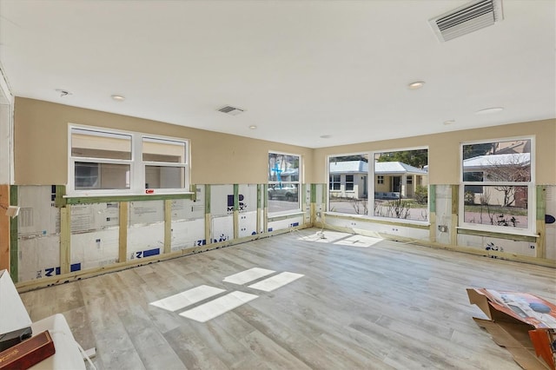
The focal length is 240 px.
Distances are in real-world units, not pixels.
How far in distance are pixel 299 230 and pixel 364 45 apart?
5517 millimetres

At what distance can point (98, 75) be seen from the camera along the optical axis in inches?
94.9

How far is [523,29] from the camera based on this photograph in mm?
1657

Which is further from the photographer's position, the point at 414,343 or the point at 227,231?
the point at 227,231

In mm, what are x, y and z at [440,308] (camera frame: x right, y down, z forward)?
(1807, 1373, 2631)

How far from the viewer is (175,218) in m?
4.45

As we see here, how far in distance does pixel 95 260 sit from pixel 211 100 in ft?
9.78

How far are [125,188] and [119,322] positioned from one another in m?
2.32

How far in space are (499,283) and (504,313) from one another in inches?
55.5

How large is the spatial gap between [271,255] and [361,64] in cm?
351

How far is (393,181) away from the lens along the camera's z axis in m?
5.88

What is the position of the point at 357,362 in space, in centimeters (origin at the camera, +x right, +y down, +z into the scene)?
(62, 139, 185)

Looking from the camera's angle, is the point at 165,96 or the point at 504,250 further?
the point at 504,250

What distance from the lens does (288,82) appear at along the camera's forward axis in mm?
2582

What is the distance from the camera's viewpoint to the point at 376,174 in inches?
242

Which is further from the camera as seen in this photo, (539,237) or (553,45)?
(539,237)

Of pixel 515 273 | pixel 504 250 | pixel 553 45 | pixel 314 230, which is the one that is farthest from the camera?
pixel 314 230

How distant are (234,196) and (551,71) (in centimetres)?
495

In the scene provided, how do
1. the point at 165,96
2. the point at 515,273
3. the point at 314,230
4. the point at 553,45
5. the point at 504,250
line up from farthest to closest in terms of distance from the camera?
1. the point at 314,230
2. the point at 504,250
3. the point at 515,273
4. the point at 165,96
5. the point at 553,45

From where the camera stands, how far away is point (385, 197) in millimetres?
6066

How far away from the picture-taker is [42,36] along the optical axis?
1.77m

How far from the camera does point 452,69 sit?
2.23m

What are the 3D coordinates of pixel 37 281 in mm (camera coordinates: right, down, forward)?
(-3183, 1283, 3143)
